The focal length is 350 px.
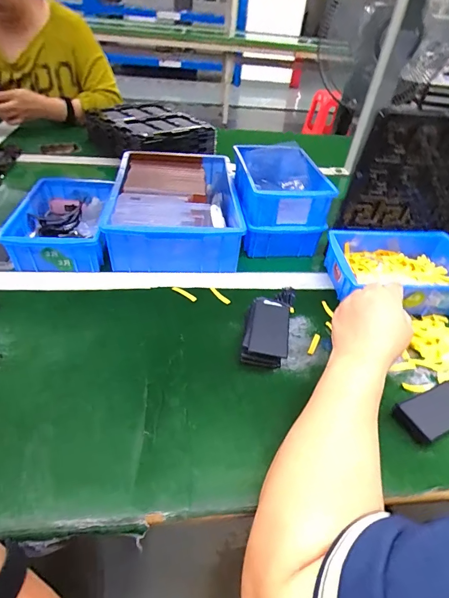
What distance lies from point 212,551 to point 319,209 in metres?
0.903

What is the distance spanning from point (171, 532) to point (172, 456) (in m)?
0.775

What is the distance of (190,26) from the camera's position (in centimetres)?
235.1

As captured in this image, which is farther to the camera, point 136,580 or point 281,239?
point 136,580

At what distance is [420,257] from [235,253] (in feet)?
1.029

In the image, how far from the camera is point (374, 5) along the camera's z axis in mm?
1160

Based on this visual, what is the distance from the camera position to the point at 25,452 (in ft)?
1.069

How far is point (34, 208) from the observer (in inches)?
22.01

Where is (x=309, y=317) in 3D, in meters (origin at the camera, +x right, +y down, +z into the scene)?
(0.121, 0.026, 0.500)

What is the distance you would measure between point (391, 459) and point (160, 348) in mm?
277

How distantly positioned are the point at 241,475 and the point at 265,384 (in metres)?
0.108

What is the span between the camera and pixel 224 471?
33.4cm

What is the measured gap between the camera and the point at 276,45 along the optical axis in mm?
2178

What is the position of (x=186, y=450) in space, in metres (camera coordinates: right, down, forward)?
(-0.038, 0.151, 0.348)

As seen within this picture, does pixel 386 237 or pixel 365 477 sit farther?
pixel 386 237

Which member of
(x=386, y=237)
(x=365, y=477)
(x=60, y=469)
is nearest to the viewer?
(x=365, y=477)

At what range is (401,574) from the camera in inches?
7.38

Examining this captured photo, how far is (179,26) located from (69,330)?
8.626 feet

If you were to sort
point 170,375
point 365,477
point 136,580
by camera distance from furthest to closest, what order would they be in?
point 136,580
point 170,375
point 365,477

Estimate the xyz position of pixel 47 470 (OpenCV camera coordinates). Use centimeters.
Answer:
(-16.0, 15.6, 31.8)

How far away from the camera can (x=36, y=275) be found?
0.518 meters

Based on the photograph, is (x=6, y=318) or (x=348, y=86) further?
(x=348, y=86)

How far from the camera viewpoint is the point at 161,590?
2.885 ft
